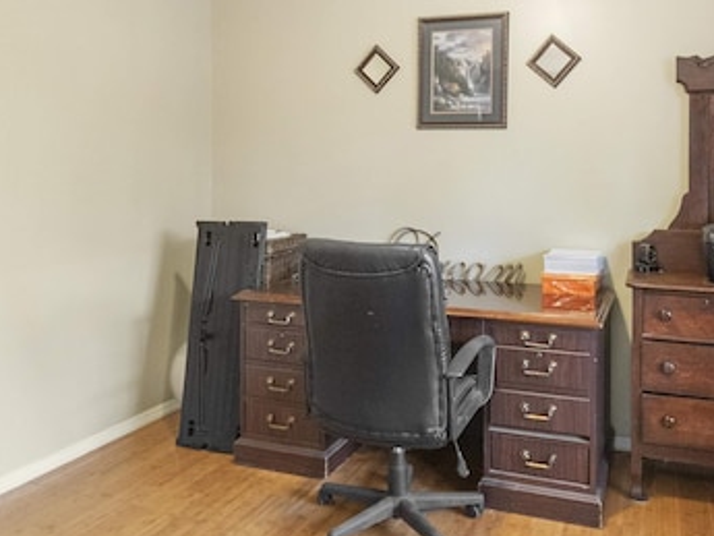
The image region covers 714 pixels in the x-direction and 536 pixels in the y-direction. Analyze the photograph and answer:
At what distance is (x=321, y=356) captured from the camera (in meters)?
2.30

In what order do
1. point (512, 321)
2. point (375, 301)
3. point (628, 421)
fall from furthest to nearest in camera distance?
point (628, 421)
point (512, 321)
point (375, 301)

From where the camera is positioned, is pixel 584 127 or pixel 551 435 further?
pixel 584 127

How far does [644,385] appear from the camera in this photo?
2.53 metres

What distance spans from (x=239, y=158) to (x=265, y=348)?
4.48 feet

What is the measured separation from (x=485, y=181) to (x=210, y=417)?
1.78m

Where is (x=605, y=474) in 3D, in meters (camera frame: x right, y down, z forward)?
(1.04, 0.87, 2.69)

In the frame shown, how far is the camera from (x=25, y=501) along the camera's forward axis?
2.80 m

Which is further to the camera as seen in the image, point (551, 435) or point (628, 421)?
point (628, 421)

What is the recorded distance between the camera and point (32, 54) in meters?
3.00

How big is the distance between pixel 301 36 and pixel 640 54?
1.78 meters

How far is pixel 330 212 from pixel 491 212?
0.90 m

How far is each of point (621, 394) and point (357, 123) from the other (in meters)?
1.93

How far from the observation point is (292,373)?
3007mm

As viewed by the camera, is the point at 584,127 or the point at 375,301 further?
the point at 584,127

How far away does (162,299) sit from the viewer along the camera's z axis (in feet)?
12.3

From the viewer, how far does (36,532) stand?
2.53m

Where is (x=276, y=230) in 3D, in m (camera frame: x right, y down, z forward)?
(-0.43, -0.20, 3.78)

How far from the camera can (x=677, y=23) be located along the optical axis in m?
2.92

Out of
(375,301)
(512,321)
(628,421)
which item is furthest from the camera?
(628,421)

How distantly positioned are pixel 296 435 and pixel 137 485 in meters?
0.68

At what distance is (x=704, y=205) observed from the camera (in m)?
2.86

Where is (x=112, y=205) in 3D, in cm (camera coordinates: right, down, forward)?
(-117, -30, 342)
